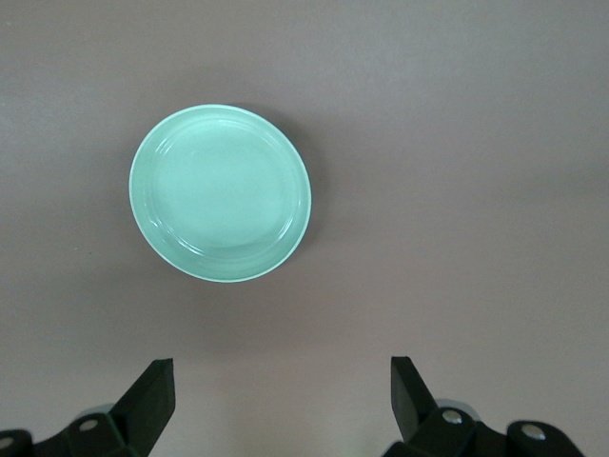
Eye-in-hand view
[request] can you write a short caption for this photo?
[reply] a round mint green plate sits on a plain greyish surface in front of two black gripper fingers.
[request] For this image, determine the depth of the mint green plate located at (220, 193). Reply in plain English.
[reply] The photo places the mint green plate located at (220, 193) at a depth of 422 mm.
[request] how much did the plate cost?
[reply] can't tell from the photo
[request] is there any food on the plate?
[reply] no, it's empty
